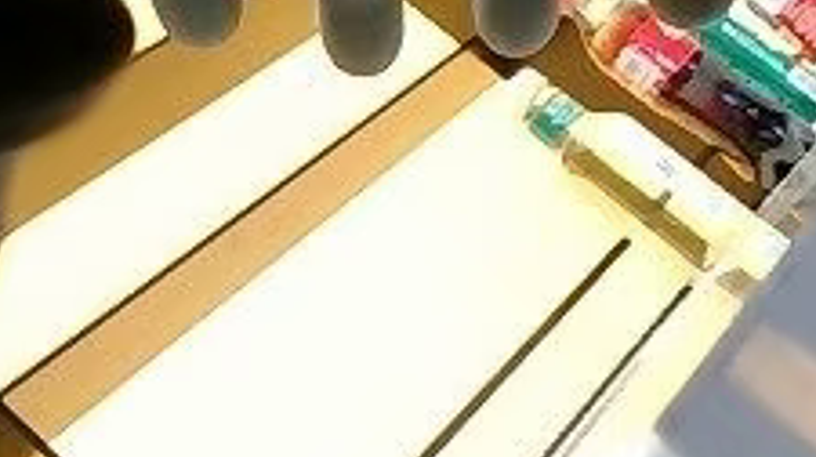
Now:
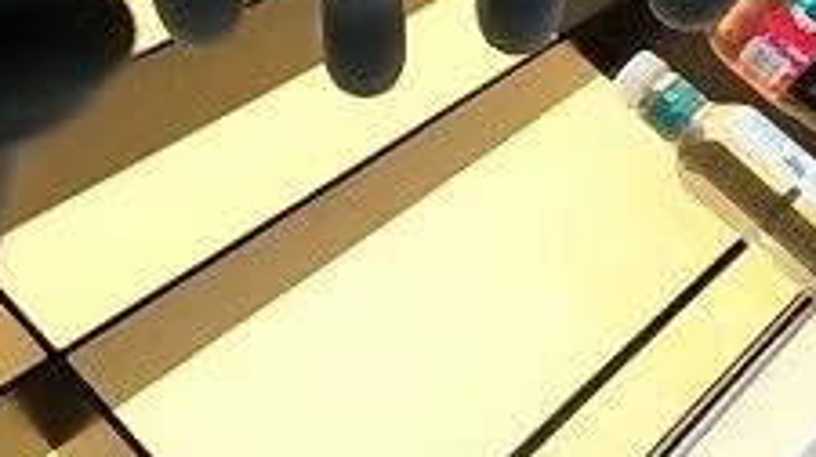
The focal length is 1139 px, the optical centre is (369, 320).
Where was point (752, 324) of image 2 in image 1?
[640, 314]
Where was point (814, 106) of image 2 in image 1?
[685, 108]
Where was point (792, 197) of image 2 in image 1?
[665, 199]
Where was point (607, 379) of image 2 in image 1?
[509, 374]
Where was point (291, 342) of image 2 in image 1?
[214, 364]
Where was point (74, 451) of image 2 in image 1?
out of view
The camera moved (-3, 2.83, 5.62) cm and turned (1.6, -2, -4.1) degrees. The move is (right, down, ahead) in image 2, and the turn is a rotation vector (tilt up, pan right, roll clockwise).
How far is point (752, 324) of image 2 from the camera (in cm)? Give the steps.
In image 1: (640, 314)
Lens distortion: small
With the camera's turn undone = (640, 314) rotated by (-1.6, 2, 4.1) degrees = (681, 367)
Disparity in x = 681 - 752 = -71 px
Pixels from centre = 681 - 369 = 312 px
Depth = (focal length * move right - pixels from centre * move ahead) / disparity = (1139 * (-3) - 312 * 5.62) / (-71) = (-3417 - 1753.44) / (-71) = -5170.44 / (-71) = 72.8 cm
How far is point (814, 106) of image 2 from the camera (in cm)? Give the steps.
In image 1: (685, 108)
Lens distortion: small
With the camera's turn undone = (685, 108) rotated by (-1.6, 2, 4.1) degrees = (740, 163)
Disparity in x = 740 - 814 = -74 px
Pixels from centre = 740 - 369 = 371 px
Depth = (focal length * move right - pixels from centre * move ahead) / disparity = (1139 * (-3) - 371 * 5.62) / (-74) = (-3417 - 2085.02) / (-74) = -5502.02 / (-74) = 74.4 cm
